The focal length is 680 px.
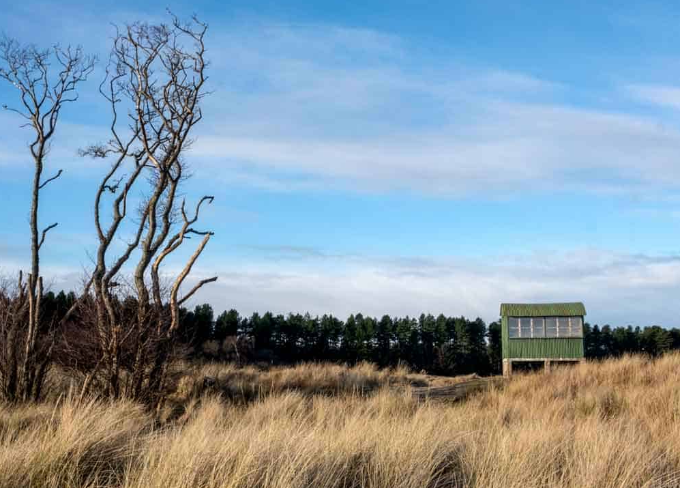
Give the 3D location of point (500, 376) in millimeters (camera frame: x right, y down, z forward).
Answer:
(4915, 4061, 20917)

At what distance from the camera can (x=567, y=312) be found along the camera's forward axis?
29228 mm

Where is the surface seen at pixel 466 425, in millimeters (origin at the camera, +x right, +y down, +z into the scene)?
(1369, 1959, 7356)

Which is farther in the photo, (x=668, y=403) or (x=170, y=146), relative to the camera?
(x=170, y=146)

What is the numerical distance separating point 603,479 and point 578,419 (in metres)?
3.87

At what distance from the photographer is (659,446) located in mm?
6473

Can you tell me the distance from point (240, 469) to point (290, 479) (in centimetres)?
35

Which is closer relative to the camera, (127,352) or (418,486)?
(418,486)

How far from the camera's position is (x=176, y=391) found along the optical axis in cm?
1273

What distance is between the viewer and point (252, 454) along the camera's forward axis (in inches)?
192

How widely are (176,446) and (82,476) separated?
67 cm

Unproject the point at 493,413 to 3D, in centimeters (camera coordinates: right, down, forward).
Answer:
(214, 237, 949)

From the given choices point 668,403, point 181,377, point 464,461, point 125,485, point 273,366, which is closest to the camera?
point 125,485

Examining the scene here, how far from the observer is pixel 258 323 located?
5319 centimetres

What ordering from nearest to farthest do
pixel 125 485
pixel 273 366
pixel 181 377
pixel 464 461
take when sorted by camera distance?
pixel 125 485 < pixel 464 461 < pixel 181 377 < pixel 273 366

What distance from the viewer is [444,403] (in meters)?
12.7

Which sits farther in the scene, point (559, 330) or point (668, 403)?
point (559, 330)

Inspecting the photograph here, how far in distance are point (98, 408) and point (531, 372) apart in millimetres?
12491

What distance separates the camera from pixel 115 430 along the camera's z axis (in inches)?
228

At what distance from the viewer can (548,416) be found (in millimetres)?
8678

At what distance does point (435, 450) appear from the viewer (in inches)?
223

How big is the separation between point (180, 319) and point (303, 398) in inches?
102

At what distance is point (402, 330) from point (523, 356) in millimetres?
28756
